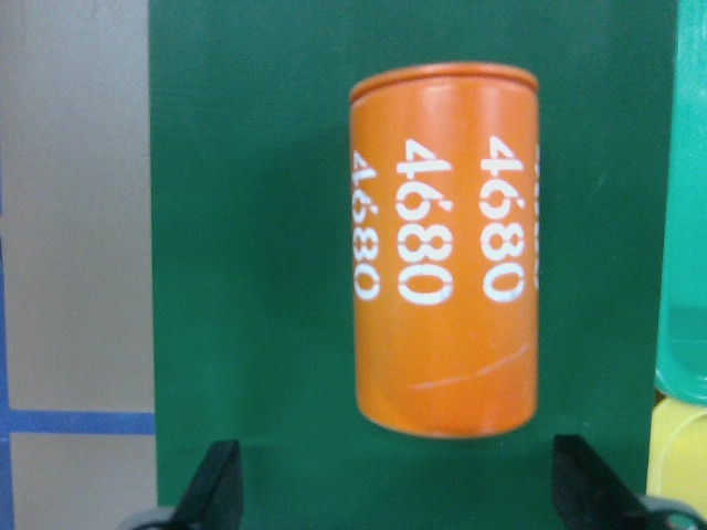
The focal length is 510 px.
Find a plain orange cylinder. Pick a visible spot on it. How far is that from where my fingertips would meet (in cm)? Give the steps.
Where the fingertips would meet: pixel (393, 450), depth ≈ 16.0 cm
Plain orange cylinder: pixel (445, 179), depth ≈ 10.9 cm
Forward = object depth - fingertip depth = 10.9 - 16.0 = -5.1 cm
Right of the fingertips ≈ 0.7 cm
Down from the fingertips ≈ -7.6 cm
Distance = √(forward² + right² + down²) = √((-5.1)² + 0.7² + (-7.6)²) = 9.2 cm
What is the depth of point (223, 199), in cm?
14.6
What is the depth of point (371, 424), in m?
0.15
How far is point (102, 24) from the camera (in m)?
0.21
